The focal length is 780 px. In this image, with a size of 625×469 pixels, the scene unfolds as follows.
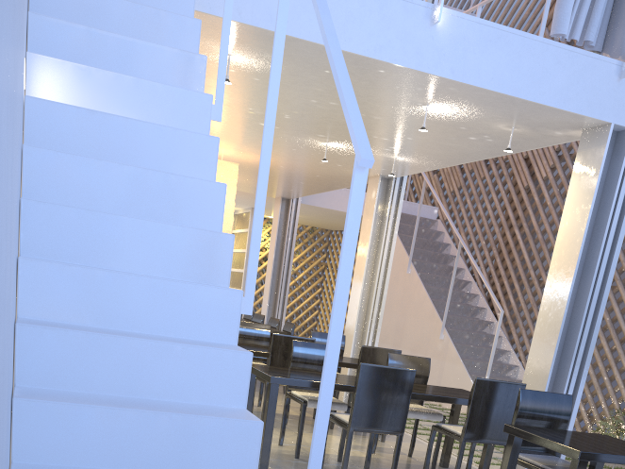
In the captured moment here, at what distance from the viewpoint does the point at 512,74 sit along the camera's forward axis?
8.92 feet

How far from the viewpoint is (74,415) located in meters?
1.10

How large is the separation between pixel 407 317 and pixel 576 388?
3.18 meters

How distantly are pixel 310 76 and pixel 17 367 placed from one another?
187 cm

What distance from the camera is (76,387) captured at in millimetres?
1210

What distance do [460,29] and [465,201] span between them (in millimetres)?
4162

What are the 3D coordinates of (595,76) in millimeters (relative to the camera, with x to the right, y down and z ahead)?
(866, -435, 2813)

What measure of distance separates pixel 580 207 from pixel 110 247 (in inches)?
74.3

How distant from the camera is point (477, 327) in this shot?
231 inches

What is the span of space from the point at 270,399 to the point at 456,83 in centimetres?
107

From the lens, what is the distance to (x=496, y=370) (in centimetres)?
548

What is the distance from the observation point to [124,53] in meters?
1.92

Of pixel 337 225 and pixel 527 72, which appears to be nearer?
pixel 527 72

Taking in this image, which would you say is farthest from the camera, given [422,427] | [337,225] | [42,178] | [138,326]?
[337,225]

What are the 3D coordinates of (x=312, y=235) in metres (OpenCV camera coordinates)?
(0.00, 0.02, 8.61)

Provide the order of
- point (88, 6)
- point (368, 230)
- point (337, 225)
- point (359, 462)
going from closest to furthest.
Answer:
1. point (88, 6)
2. point (359, 462)
3. point (368, 230)
4. point (337, 225)

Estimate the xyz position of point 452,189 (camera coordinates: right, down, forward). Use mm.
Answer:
(1104, -311, 6830)

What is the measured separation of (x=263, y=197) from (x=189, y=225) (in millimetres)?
228

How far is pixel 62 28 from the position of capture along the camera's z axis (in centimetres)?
188

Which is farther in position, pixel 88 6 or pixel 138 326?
pixel 88 6

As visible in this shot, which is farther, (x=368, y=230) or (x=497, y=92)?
(x=368, y=230)

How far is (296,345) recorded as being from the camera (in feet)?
10.2

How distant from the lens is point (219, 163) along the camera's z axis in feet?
14.8
